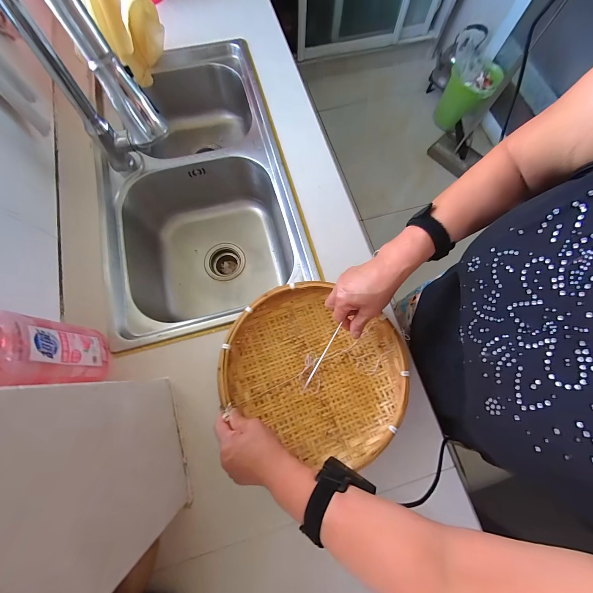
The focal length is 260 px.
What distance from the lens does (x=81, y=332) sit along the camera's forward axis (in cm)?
42.9

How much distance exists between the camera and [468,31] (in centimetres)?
132.6

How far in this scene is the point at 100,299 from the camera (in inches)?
26.34

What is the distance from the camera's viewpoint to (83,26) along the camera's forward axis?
25.3cm

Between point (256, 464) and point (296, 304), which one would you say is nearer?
point (256, 464)

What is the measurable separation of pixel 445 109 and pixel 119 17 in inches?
60.76

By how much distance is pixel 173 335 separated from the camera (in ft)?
1.558

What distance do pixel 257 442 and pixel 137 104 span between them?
43.5cm

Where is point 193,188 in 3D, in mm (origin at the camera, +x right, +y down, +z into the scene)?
(-266, -278, 684)

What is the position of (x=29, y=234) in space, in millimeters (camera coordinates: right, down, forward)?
(-514, -118, 510)

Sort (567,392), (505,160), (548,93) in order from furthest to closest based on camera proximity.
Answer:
(548,93), (505,160), (567,392)

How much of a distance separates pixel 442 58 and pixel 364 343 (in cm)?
192.1

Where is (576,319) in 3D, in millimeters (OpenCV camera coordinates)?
(201, 17, 190)

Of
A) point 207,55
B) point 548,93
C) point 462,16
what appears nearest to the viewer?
point 207,55

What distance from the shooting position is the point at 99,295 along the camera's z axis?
2.190ft

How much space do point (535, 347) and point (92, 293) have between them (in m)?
0.828

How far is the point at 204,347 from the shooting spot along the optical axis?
485mm

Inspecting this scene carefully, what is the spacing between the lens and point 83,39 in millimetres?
258

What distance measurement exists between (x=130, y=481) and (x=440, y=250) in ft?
1.515

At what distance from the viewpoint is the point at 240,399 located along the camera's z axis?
43.3 cm

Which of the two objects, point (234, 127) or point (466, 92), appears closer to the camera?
point (234, 127)

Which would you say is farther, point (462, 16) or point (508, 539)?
point (462, 16)

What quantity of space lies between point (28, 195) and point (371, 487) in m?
0.762
